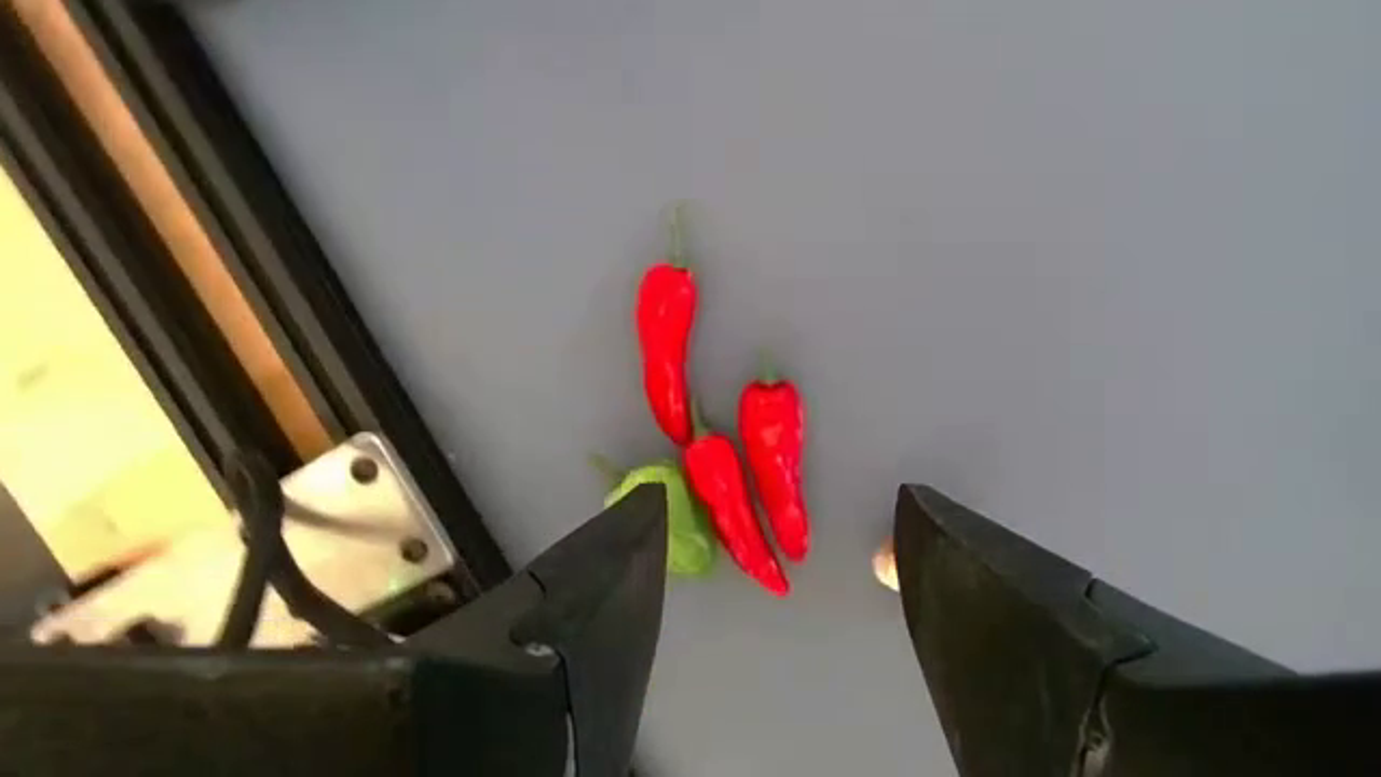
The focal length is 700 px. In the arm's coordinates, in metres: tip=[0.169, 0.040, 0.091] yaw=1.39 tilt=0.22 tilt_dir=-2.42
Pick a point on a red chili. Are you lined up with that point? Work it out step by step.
Red chili: at (769, 402)
Where the gripper would land: (793, 384)
Gap right in the picture ≈ -0.007 m
Gap up in the picture ≈ -0.004 m
Picture right, in the arm's axes = (cos(yaw), sin(yaw)) = (cos(1.39), sin(1.39)) = (0.180, 0.984)
Picture up, in the arm's axes = (-sin(yaw), cos(yaw)) = (-0.984, 0.180)
Move = gap right * picture right + gap up * picture up = -0.007 * (0.180, 0.984) + (-0.004) * (-0.984, 0.180) = (0.003, -0.008) m
New position = tip + move = (0.169, 0.040) + (0.003, -0.008) = (0.172, 0.032) m
Length of the move = sqrt(0.003^2 + (-0.008)^2) = 0.009 m
Lined up (within 0.02 m)? 0.009 < 0.02, so yes
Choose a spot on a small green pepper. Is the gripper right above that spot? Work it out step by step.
Small green pepper: at (687, 525)
Where the gripper would land: (793, 384)
Gap right in the picture ≈ -0.032 m
Gap up in the picture ≈ -0.047 m
Picture right, in the arm's axes = (cos(yaw), sin(yaw)) = (cos(1.39), sin(1.39)) = (0.180, 0.984)
Picture up, in the arm's axes = (-sin(yaw), cos(yaw)) = (-0.984, 0.180)
Move = gap right * picture right + gap up * picture up = -0.032 * (0.180, 0.984) + (-0.047) * (-0.984, 0.180) = (0.040, -0.040) m
New position = tip + move = (0.169, 0.040) + (0.040, -0.040) = (0.209, 0.000) m
Length of the move = sqrt(0.040^2 + (-0.040)^2) = 0.057 m
Lined up (within 0.02 m)? 0.057 >= 0.02, so no
